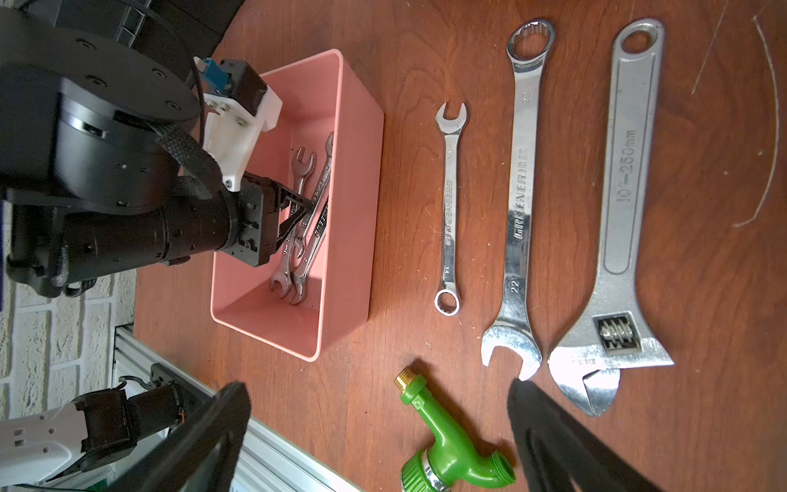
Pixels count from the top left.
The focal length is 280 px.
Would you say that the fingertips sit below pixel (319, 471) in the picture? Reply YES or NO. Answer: NO.
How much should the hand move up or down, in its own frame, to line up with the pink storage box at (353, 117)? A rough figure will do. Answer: 3 in up.
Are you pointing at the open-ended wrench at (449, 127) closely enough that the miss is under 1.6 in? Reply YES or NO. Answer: NO.
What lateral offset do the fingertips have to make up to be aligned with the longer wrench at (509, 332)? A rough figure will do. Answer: 4 in to the right.
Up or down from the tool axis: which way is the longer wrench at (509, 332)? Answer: Down.
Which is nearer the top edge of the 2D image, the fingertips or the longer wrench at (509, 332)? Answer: The longer wrench at (509, 332).
